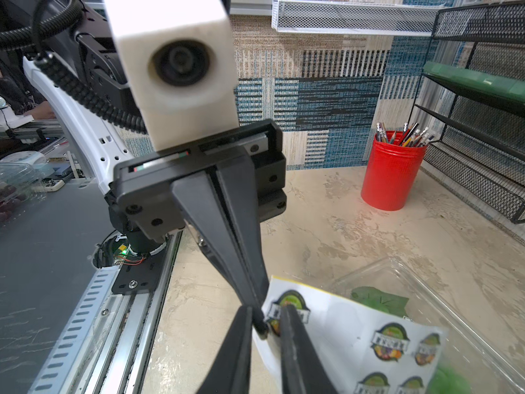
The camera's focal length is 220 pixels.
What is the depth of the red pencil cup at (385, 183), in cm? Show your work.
True size ≈ 14.9 cm
Edges: (377, 208), (399, 146)
Size in the image = sqrt((399 - 377)^2 + (208 - 146)^2) = 66 px
Depth = focal length * true size / size in the image = 220 * 14.9 / 66 = 49.7 cm
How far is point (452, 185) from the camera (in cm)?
61.5
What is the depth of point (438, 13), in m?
0.491
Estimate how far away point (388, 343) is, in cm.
9.5
